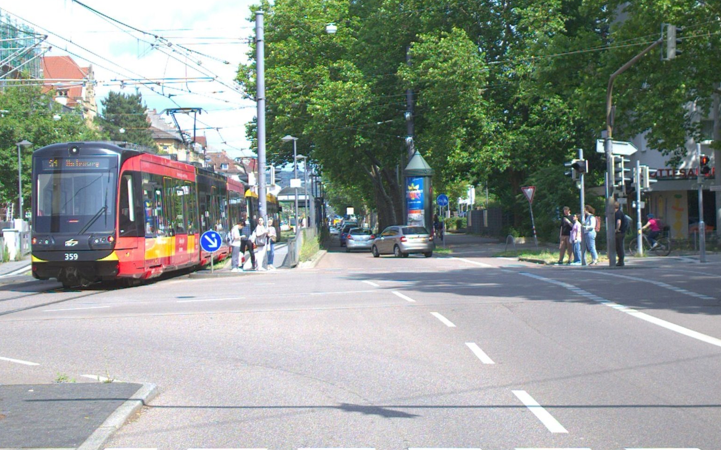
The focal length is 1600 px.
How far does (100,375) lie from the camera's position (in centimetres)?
1579

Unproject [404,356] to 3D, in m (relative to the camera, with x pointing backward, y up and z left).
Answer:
(-18.15, -1.49, -0.51)

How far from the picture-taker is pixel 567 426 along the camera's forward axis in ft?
38.2

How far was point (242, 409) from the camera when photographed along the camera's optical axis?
1266 centimetres

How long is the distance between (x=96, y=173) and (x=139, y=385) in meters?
24.5

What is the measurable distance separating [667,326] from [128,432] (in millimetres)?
13555

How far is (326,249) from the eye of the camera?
190 feet

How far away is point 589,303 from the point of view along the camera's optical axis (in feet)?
92.4

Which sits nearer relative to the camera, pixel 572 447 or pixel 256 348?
pixel 572 447

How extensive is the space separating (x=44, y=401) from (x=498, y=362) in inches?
239

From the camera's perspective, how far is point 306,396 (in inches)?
540

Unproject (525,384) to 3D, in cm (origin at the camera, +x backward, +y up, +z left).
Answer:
(-1496, -148, -154)

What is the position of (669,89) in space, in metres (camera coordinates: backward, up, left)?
(-62.23, 5.25, -12.04)

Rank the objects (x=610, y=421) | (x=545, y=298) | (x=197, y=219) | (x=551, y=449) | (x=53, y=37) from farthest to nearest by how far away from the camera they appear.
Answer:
1. (x=53, y=37)
2. (x=197, y=219)
3. (x=545, y=298)
4. (x=610, y=421)
5. (x=551, y=449)

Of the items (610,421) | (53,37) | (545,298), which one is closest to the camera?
(610,421)

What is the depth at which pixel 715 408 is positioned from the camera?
12958 mm

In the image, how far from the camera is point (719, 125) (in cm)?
7096

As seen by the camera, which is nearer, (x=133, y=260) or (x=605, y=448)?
(x=605, y=448)

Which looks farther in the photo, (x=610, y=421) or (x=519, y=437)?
(x=610, y=421)

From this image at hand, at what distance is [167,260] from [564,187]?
42211 mm

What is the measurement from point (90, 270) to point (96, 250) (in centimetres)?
63

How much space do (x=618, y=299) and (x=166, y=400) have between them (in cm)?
1719

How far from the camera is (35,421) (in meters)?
11.6
